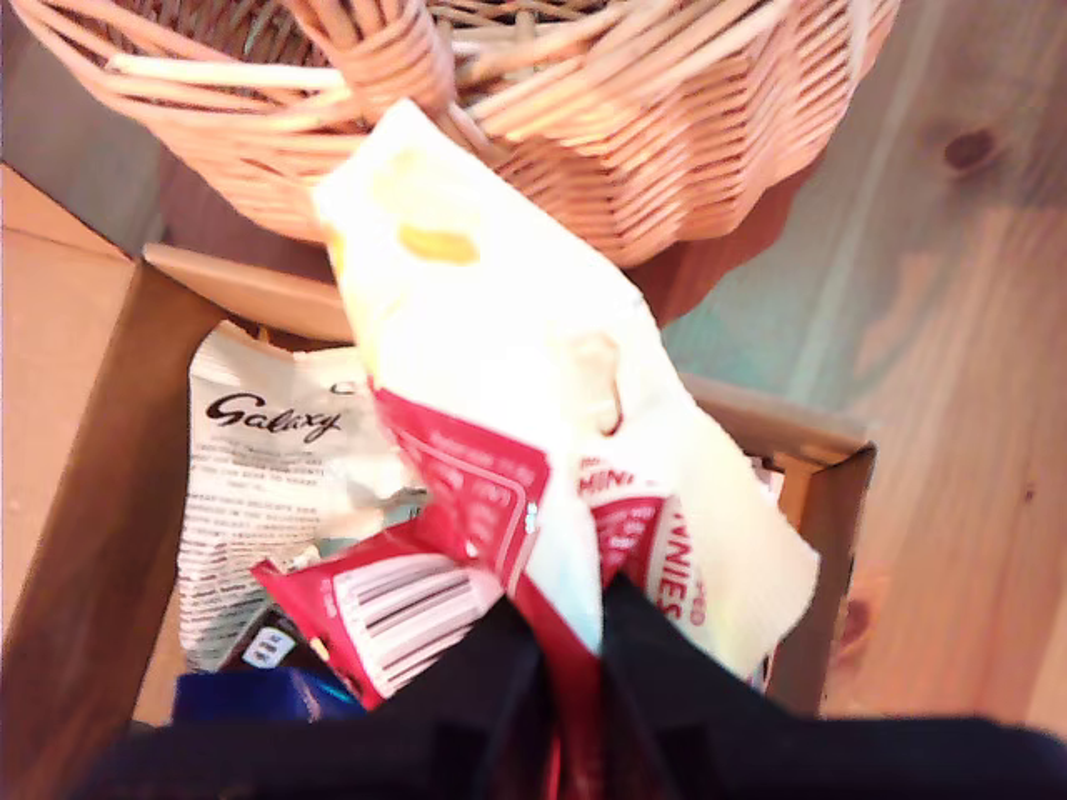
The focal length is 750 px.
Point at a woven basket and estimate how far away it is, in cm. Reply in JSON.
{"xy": [642, 117], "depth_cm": 15.0}
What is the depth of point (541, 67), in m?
0.140
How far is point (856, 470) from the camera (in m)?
0.182
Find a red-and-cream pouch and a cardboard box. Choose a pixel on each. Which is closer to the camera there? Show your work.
Red-and-cream pouch: at (546, 420), depth: about 10.2 cm
Cardboard box: at (84, 637), depth: about 21.0 cm
Compare the depths: 10.2 < 21.0
Answer: red-and-cream pouch
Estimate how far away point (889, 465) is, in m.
0.233
